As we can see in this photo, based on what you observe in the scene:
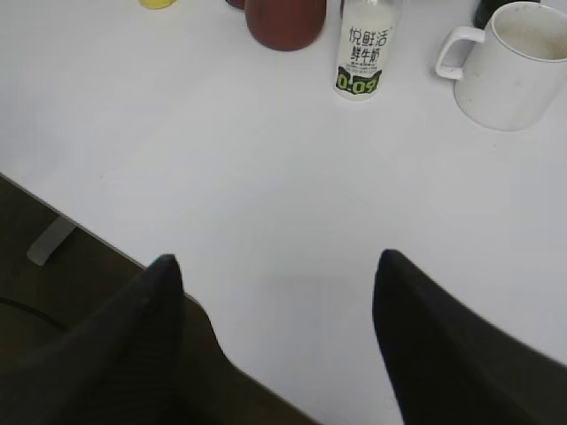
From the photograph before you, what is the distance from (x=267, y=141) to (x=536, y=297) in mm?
259

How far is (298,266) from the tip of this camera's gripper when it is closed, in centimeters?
23.5

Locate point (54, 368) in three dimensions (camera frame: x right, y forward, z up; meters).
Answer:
(-0.037, 0.070, -0.027)

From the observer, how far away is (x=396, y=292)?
0.101 meters

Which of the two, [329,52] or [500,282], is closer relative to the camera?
[500,282]

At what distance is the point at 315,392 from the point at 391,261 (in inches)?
9.22

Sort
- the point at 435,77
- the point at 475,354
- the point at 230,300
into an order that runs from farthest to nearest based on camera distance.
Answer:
the point at 435,77, the point at 230,300, the point at 475,354

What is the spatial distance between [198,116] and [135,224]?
0.406ft

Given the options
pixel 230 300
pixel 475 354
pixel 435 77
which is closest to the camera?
pixel 475 354

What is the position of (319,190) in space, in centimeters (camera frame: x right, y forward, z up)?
(3.0, 38.7, 0.5)

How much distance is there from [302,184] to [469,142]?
0.537 feet

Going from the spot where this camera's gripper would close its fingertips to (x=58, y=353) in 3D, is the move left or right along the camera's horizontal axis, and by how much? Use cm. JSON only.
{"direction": "left", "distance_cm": 3.8}

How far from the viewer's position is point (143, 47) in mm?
475

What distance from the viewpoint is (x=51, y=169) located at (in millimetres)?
404

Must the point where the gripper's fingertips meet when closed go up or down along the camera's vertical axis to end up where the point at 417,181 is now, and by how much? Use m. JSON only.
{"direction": "up", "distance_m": 0.038}

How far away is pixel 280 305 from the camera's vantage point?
339 millimetres

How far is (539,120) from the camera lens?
0.423 meters

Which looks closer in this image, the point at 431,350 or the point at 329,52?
the point at 431,350

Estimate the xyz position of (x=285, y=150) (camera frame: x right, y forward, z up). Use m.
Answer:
(0.000, 0.408, 0.043)

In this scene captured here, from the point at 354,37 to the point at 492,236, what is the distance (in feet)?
0.670

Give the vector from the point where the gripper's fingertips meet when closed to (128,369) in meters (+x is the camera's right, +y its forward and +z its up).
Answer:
(-0.028, -0.039, -0.007)

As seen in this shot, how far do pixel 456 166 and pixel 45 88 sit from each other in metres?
0.414

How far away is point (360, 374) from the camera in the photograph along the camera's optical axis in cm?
31.5

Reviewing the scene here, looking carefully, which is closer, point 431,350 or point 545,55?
point 431,350

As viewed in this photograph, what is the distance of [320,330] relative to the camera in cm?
32.9

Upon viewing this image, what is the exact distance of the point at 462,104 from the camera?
425mm

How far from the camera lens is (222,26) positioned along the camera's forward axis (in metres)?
0.487
